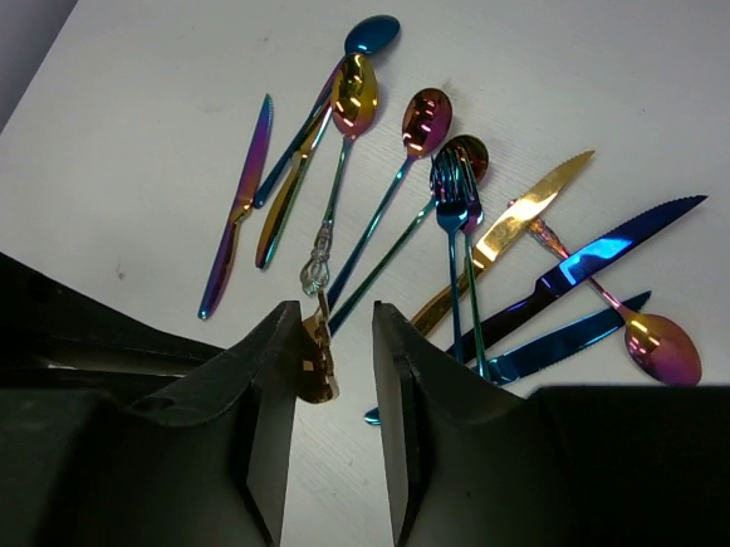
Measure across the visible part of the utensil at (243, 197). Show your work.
Physical span ≈ 20.4 cm
Edges: (206, 319), (272, 106)
Span in the image = √((272 - 206)² + (319 - 106)²) = 223 px
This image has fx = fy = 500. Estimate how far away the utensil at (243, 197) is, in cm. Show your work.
Depth = focal length · physical span / span in the image = 500 · 20.4 / 223 = 45.7 cm
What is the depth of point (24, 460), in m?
0.031
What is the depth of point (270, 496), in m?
0.090
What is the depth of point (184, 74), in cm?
51.2
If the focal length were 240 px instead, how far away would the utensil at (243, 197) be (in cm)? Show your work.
Depth = focal length · physical span / span in the image = 240 · 20.4 / 223 = 22.0 cm
